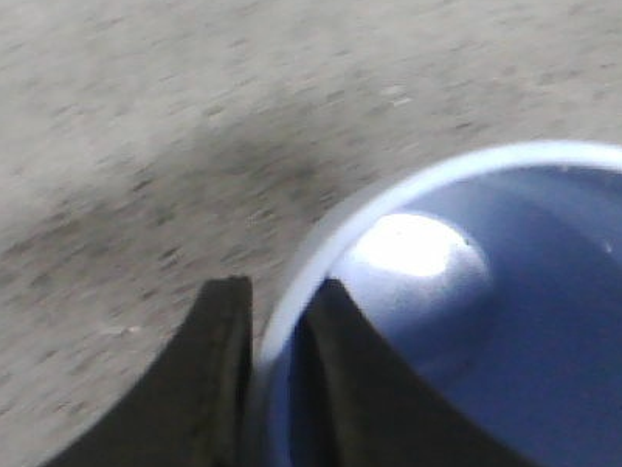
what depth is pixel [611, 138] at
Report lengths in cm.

26

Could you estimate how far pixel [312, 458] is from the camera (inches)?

4

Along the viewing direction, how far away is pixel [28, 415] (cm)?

22

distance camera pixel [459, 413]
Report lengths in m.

0.08

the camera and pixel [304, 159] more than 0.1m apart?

Yes

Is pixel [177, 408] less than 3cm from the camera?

No

